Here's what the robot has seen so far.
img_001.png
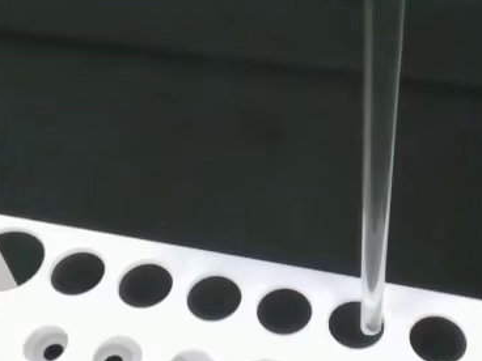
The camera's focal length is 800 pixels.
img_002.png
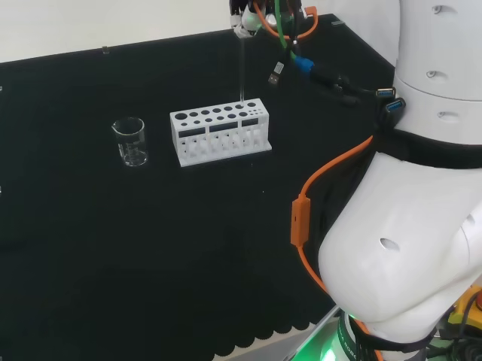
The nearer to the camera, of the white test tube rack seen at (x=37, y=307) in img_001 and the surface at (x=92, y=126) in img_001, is the white test tube rack seen at (x=37, y=307) in img_001.
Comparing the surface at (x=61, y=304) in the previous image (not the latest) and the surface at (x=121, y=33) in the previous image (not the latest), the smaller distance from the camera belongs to the surface at (x=61, y=304) in the previous image (not the latest).
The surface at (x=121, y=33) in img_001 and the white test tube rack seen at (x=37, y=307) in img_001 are 27.2 centimetres apart.
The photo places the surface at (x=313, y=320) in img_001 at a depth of 31.2 centimetres.
